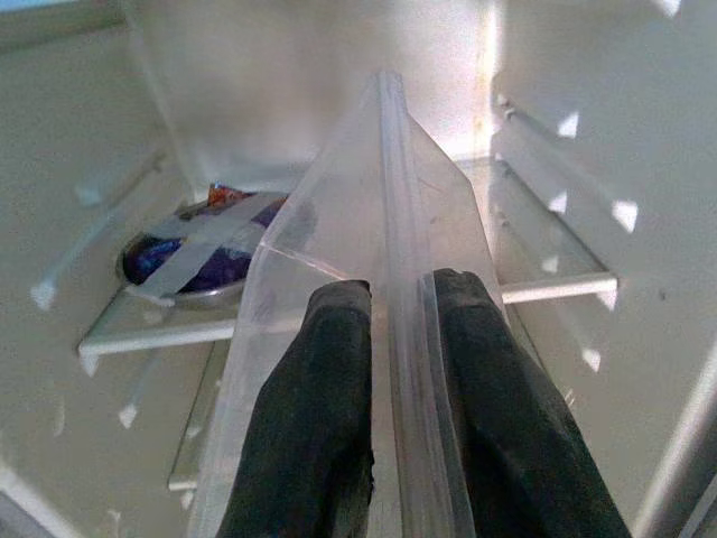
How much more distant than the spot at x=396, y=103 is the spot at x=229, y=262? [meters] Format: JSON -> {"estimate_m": 0.182}
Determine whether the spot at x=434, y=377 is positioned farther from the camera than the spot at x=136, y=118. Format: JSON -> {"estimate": false}
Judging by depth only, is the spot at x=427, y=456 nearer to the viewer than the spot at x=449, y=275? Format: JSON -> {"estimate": true}
